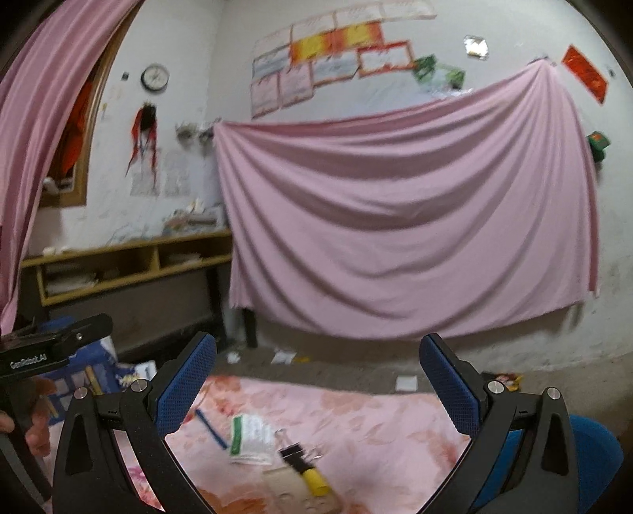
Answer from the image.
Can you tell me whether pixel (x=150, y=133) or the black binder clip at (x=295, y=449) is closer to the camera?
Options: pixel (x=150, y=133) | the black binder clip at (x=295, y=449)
the black binder clip at (x=295, y=449)

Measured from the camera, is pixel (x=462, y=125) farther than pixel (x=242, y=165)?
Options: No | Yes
No

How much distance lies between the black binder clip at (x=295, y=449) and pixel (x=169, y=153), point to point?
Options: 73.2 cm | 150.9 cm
150.9 cm

